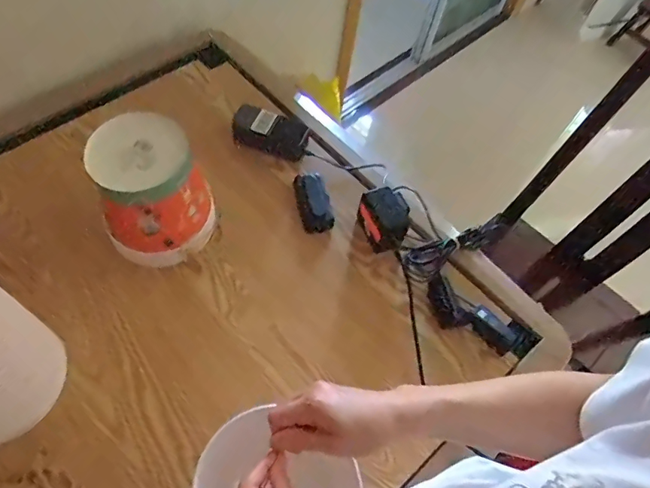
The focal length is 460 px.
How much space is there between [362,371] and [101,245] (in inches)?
17.16

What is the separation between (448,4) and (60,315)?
2446mm

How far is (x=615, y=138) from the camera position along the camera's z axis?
1847 millimetres

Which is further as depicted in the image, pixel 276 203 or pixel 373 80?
pixel 373 80

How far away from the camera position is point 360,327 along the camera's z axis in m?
0.681

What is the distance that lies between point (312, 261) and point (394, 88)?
203.1 centimetres

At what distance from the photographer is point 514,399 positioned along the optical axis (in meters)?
0.425

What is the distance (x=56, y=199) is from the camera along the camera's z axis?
73.2 centimetres

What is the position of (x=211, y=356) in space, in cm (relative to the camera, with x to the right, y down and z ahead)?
(-16.0, 15.7, 63.7)

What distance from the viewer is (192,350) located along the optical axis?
63.6 cm

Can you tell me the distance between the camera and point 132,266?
68.3 cm

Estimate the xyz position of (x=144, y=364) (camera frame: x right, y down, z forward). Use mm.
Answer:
(-248, 166, 621)

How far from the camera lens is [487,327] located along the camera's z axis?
27.26 inches

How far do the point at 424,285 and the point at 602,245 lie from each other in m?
0.679

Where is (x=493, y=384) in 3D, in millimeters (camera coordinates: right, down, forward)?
(155, 130, 440)

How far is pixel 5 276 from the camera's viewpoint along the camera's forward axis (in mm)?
655

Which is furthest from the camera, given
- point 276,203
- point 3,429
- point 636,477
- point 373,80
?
point 373,80

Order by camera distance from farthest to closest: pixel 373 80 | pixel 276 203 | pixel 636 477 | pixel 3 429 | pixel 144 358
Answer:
1. pixel 373 80
2. pixel 276 203
3. pixel 144 358
4. pixel 3 429
5. pixel 636 477

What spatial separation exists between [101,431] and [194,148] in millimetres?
487

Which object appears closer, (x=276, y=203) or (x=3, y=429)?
(x=3, y=429)

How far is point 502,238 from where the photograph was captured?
1.297m

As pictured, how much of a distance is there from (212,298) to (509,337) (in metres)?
0.437
